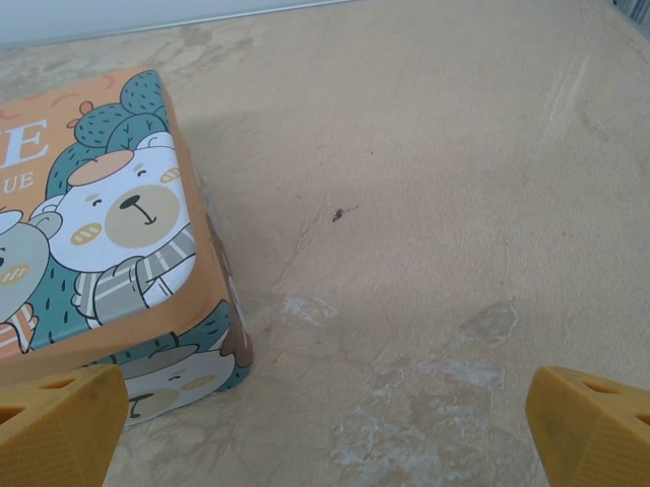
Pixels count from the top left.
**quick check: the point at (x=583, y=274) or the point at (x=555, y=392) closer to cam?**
the point at (x=555, y=392)

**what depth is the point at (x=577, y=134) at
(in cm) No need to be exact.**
22 cm

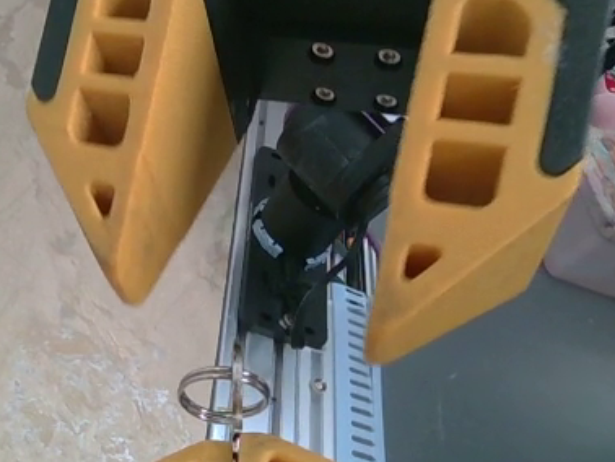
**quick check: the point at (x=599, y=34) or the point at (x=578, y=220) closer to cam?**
the point at (x=599, y=34)

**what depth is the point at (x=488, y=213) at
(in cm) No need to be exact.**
10 cm

